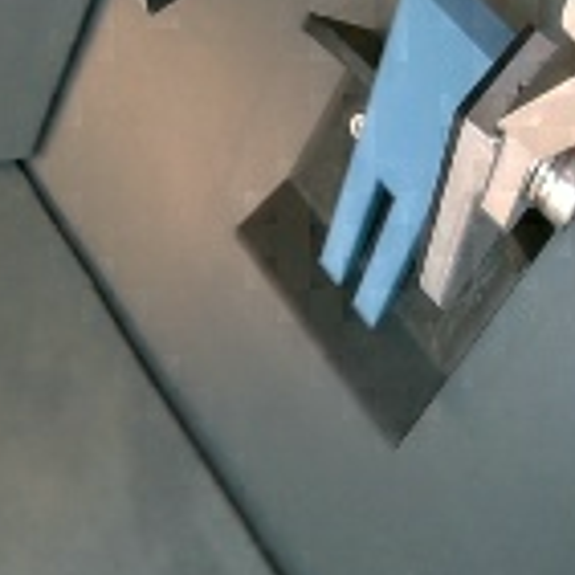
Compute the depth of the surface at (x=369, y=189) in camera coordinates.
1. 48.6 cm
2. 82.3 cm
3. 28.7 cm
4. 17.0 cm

3

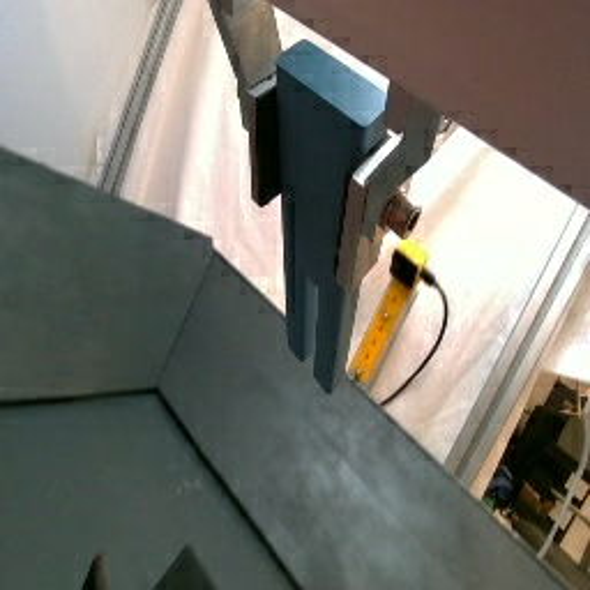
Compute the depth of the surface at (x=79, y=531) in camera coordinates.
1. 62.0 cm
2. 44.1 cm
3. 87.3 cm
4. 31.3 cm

4

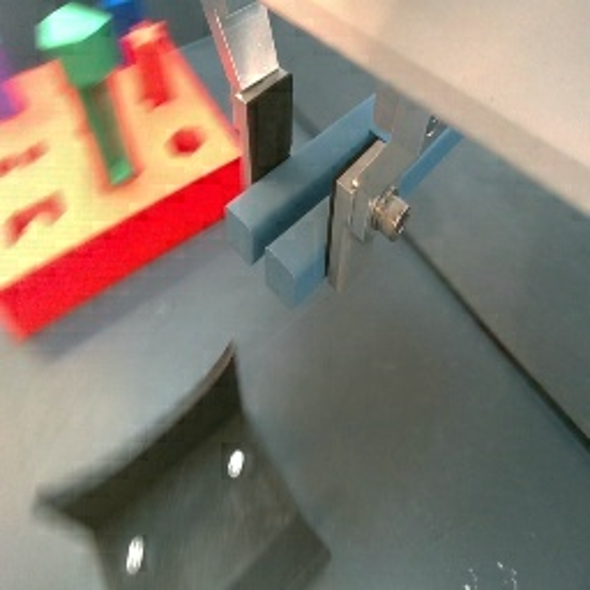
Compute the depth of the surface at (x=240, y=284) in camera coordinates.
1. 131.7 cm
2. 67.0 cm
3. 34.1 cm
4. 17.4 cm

3

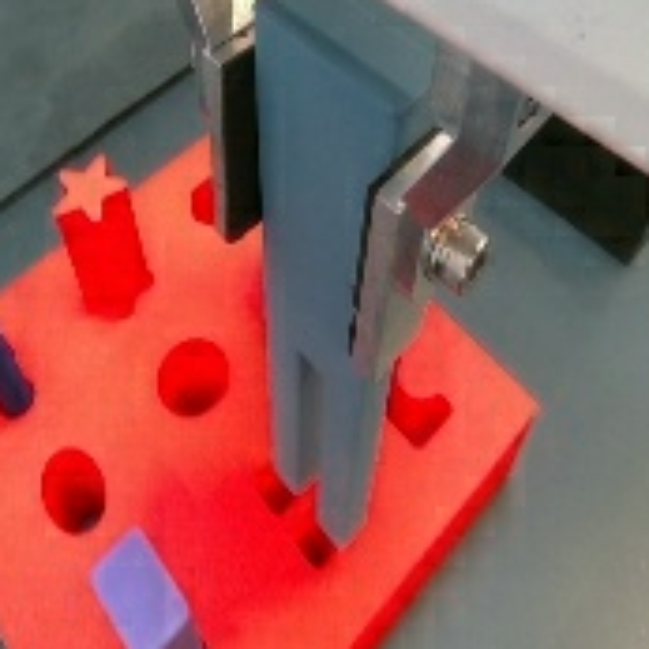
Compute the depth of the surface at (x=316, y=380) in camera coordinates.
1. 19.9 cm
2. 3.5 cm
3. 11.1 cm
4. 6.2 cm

1

